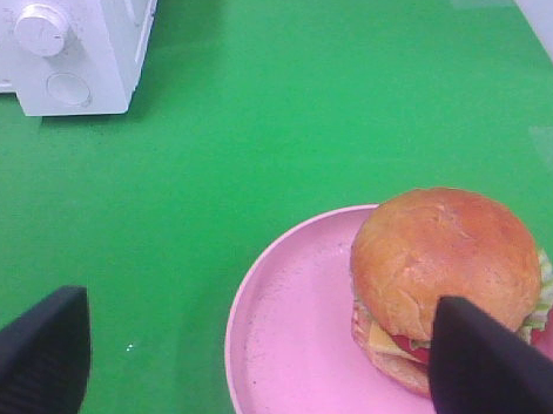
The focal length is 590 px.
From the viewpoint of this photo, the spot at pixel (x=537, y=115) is 51.0 cm away.
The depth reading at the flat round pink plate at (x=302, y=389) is 36.2 cm.
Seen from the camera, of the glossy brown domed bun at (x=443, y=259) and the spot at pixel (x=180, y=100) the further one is the spot at pixel (x=180, y=100).
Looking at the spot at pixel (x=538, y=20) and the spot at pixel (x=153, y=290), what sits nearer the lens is the spot at pixel (x=153, y=290).
